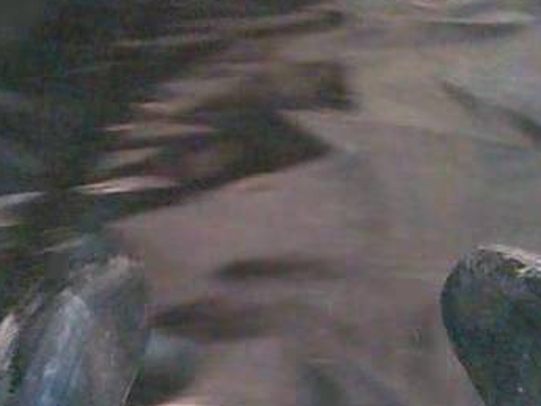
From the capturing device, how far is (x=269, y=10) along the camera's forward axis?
0.58 m

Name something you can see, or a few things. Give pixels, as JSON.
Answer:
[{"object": "shiny black sheet", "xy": [261, 112]}]

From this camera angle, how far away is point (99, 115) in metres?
0.39

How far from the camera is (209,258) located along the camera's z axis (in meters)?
0.28

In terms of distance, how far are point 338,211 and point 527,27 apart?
1.204 feet

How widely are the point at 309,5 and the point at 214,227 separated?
1.167 ft

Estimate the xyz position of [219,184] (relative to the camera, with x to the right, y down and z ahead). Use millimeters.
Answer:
(-26, -9, 338)

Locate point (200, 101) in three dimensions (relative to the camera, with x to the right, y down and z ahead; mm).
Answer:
(-45, -65, 419)

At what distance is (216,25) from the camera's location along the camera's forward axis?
0.54 meters

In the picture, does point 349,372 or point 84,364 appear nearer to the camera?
point 84,364

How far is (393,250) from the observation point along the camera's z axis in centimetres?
30.1

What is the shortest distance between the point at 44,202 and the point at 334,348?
16.1 cm

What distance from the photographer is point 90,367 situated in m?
0.07

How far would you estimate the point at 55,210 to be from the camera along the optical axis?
30.7cm

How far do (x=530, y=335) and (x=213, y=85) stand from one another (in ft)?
1.25

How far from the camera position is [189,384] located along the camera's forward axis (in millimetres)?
220

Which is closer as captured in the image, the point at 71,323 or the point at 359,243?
the point at 71,323

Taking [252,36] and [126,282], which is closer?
[126,282]
